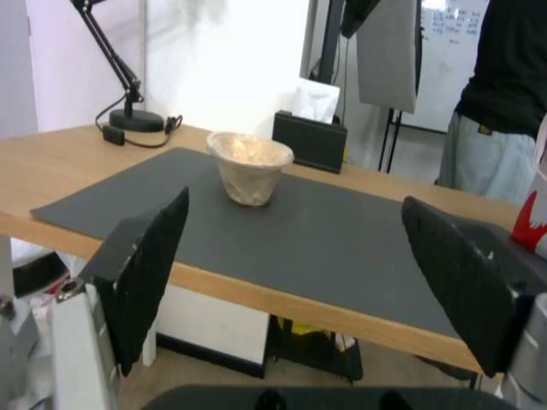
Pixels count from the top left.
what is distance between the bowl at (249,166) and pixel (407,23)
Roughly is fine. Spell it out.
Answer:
one thousand six hundred fifty-eight millimetres
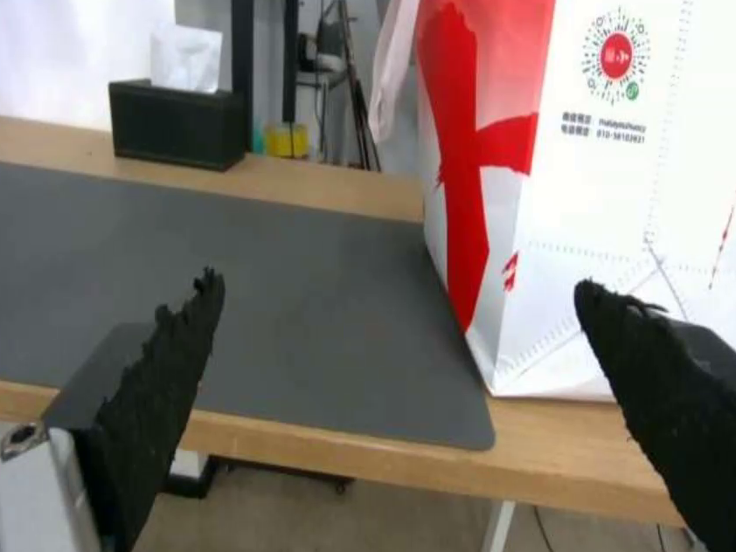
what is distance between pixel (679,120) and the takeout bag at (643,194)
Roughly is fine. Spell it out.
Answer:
forty-two millimetres
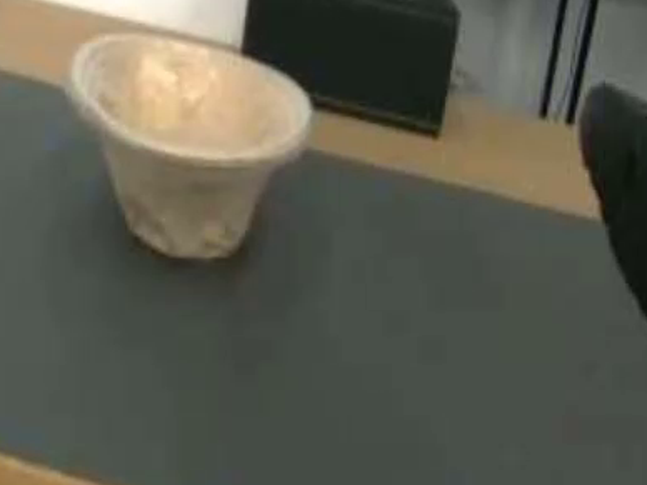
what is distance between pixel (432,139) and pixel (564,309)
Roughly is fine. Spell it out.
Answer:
two hundred sixty-nine millimetres
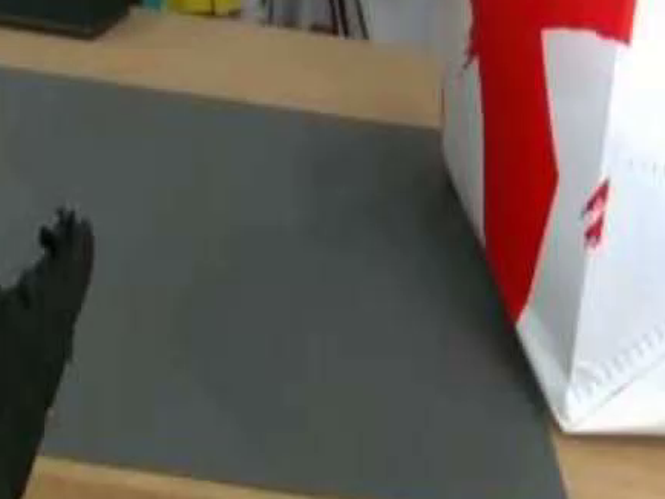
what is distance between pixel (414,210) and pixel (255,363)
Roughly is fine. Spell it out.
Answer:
one hundred eighty-nine millimetres
